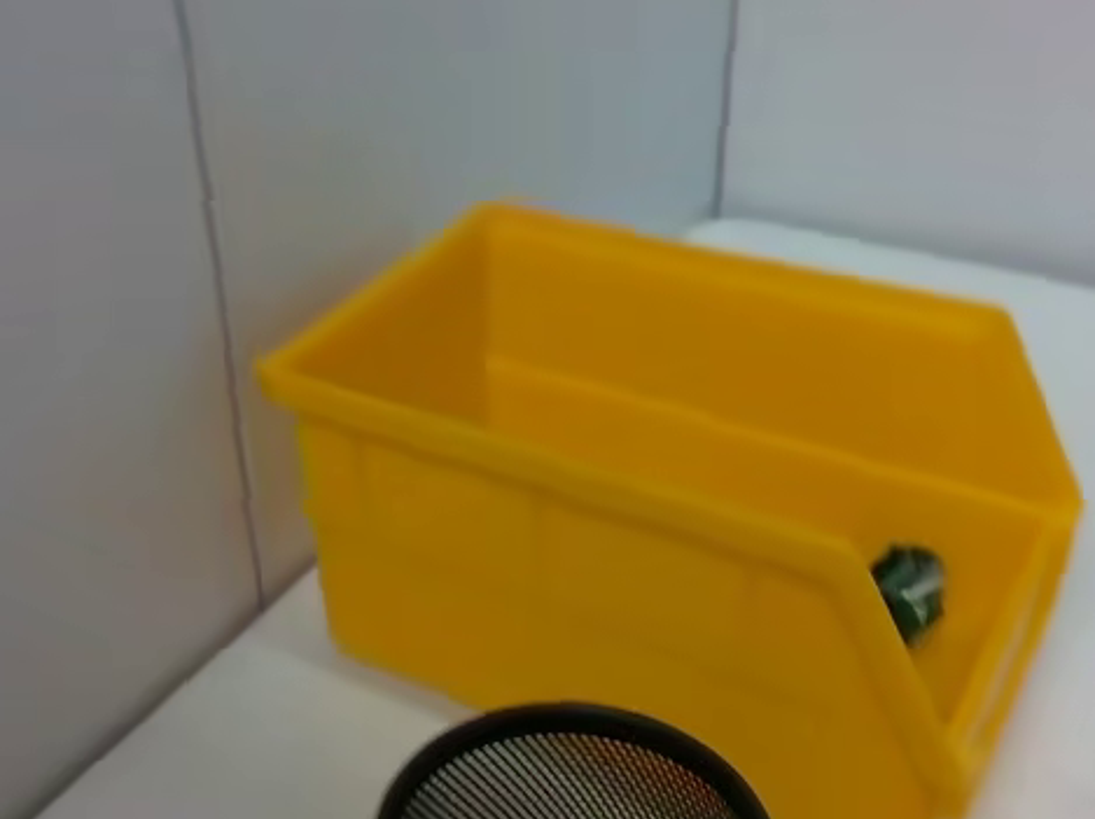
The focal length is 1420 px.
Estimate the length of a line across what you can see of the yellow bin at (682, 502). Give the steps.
Real size ≈ 24.4 cm
Opposite edges: (302, 449), (1052, 605)
Size in pixels = √((1052 - 302)² + (605 - 449)²) = 766 px
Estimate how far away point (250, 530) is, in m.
0.51
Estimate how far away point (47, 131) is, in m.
0.38
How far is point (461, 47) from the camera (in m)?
0.54
